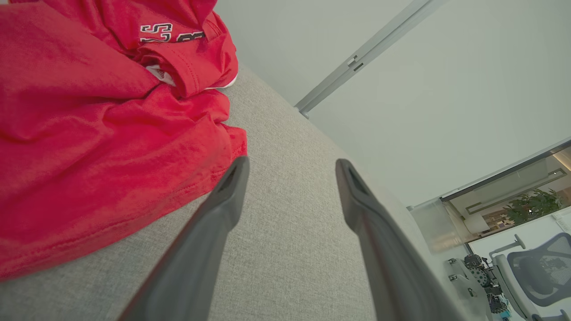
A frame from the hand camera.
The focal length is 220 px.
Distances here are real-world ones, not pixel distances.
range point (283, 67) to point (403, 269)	0.674 m
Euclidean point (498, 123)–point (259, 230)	1.058 m
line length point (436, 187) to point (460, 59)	0.670 m
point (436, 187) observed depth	1.083 m
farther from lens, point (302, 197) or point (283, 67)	Point (283, 67)
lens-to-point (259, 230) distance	0.203 m
